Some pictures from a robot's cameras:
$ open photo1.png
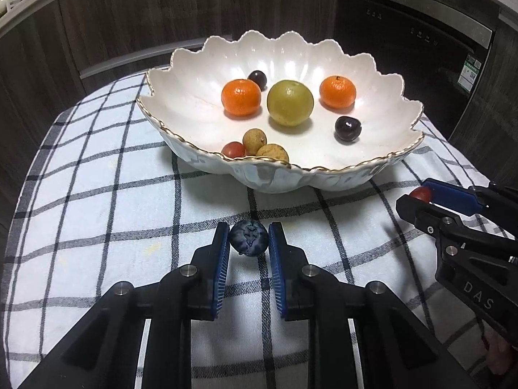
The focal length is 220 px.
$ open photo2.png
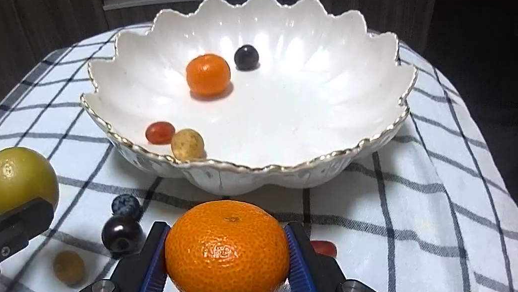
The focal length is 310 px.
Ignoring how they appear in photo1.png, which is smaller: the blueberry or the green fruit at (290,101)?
blueberry

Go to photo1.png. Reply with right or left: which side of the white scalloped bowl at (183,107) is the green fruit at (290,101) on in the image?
right

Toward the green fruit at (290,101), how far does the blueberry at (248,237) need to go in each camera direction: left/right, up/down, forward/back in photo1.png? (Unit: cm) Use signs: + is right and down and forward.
(4.0, -10.0, 8.7)

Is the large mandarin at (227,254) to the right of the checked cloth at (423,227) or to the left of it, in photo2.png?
left

